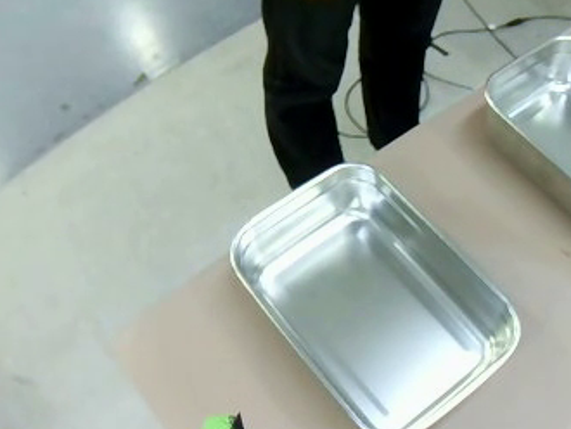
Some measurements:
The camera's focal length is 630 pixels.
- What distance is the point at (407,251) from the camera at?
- I'd estimate 46.6 cm.
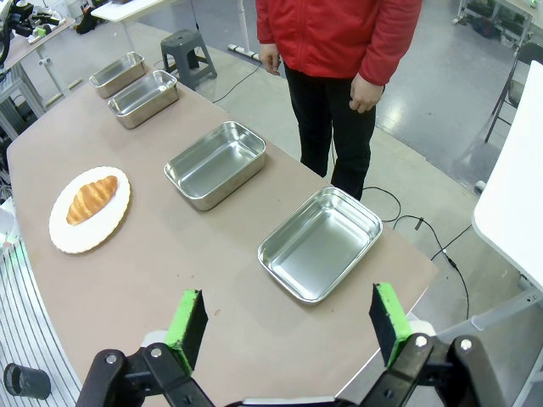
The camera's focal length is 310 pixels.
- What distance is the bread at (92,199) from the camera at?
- I'd estimate 57.0 cm.
